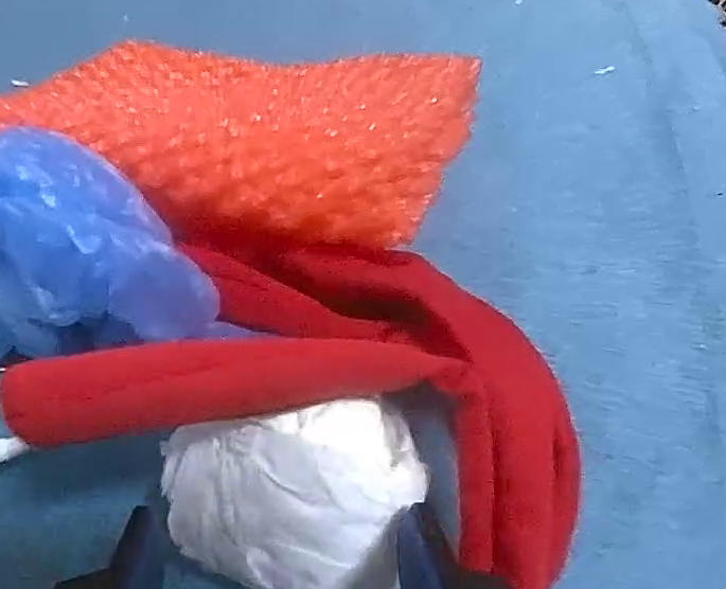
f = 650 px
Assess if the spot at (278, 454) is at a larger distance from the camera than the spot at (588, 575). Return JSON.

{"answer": false}

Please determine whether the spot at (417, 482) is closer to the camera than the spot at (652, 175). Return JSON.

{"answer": true}

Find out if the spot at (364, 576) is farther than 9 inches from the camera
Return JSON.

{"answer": false}

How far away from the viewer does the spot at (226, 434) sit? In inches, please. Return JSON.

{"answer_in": 4.8}

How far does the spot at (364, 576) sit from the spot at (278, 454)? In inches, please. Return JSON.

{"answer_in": 1.2}

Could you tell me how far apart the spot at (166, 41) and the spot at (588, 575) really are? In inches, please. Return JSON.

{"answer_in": 10.9}

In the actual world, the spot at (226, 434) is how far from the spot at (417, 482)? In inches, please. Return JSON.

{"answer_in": 1.5}

